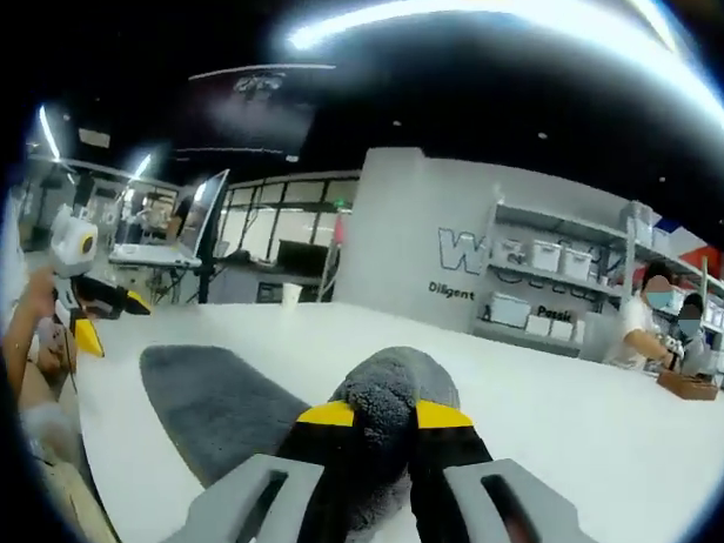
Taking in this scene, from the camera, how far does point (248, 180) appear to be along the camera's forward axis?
4876 millimetres

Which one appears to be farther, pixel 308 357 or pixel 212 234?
pixel 212 234

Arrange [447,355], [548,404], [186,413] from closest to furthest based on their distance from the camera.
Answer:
[186,413] < [548,404] < [447,355]

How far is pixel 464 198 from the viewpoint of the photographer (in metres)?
2.683

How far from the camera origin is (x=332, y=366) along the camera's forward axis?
441 millimetres

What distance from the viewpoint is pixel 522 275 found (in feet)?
7.572

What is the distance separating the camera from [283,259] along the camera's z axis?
3900mm

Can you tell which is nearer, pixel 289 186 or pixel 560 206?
pixel 560 206

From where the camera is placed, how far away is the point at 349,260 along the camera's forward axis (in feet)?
10.051

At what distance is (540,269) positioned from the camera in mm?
1694

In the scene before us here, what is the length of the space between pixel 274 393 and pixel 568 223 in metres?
2.625

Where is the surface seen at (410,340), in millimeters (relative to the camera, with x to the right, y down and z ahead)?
(157, 222, 771)

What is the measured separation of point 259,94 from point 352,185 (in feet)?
11.367

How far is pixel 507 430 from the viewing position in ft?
0.856

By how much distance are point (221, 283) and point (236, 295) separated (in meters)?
0.255

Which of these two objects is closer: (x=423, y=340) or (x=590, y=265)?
(x=423, y=340)

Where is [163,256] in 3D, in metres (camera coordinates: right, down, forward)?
(-0.518, -0.048, 0.497)

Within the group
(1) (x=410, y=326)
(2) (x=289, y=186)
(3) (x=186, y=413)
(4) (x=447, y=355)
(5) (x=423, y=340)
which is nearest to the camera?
(3) (x=186, y=413)

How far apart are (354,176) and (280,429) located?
401.7 centimetres

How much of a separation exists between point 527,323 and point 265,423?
2.392m

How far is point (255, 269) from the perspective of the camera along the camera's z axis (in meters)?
2.379

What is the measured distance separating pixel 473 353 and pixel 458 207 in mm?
2373

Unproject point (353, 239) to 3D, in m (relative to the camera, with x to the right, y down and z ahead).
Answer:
(-0.110, -0.401, 3.079)
